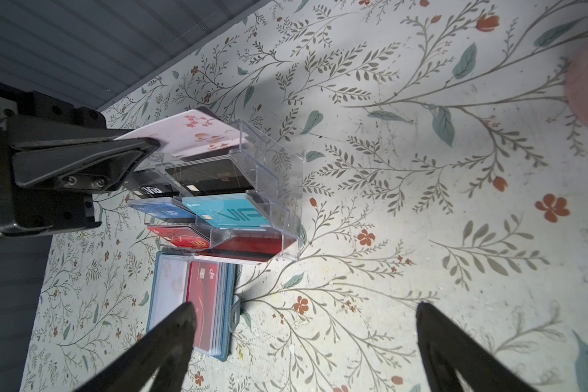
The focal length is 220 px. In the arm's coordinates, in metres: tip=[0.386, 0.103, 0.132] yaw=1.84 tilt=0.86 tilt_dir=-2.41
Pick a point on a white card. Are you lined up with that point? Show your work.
White card: at (193, 131)
Spot straight below the gripper: (367, 284)
Gap right in the image ≈ -0.093 m
Gap up in the image ≈ 0.107 m
Image right, in the arm's axes = (cos(yaw), sin(yaw)) = (cos(1.84), sin(1.84)) = (-0.266, 0.964)
Image up, in the arm's axes = (-sin(yaw), cos(yaw)) = (-0.964, -0.266)
Move = gap right × image right + gap up × image up = -0.093 × (-0.266, 0.964) + 0.107 × (-0.964, -0.266) = (-0.078, -0.118) m
Target = tip + move = (0.386, 0.103) + (-0.078, -0.118) = (0.308, -0.015) m
Length of the move = √((-0.078)² + (-0.118)²) = 0.141 m
Lined up (within 0.02 m)? 0.141 ≥ 0.02, so no
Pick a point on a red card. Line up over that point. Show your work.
Red card: at (203, 286)
Spot straight below the gripper: (367, 284)
Gap right in the image ≈ -0.191 m
Gap up in the image ≈ -0.009 m
Image right, in the arm's axes = (cos(yaw), sin(yaw)) = (cos(1.84), sin(1.84)) = (-0.266, 0.964)
Image up, in the arm's axes = (-sin(yaw), cos(yaw)) = (-0.964, -0.266)
Move = gap right × image right + gap up × image up = -0.191 × (-0.266, 0.964) + (-0.009) × (-0.964, -0.266) = (0.059, -0.182) m
Target = tip + move = (0.386, 0.103) + (0.059, -0.182) = (0.445, -0.079) m
Length of the move = √(0.059² + (-0.182)²) = 0.191 m
Lined up to begin with (within 0.02 m)? 0.191 ≥ 0.02, so no
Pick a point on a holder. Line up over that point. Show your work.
Holder: at (232, 286)
Spot straight below the gripper: (367, 284)
Gap right in the image ≈ -0.154 m
Gap up in the image ≈ -0.008 m
Image right, in the arm's axes = (cos(yaw), sin(yaw)) = (cos(1.84), sin(1.84)) = (-0.266, 0.964)
Image up, in the arm's axes = (-sin(yaw), cos(yaw)) = (-0.964, -0.266)
Move = gap right × image right + gap up × image up = -0.154 × (-0.266, 0.964) + (-0.008) × (-0.964, -0.266) = (0.049, -0.146) m
Target = tip + move = (0.386, 0.103) + (0.049, -0.146) = (0.435, -0.043) m
Length of the move = √(0.049² + (-0.146)²) = 0.154 m
Lined up to begin with (within 0.02 m)? 0.154 ≥ 0.02, so no
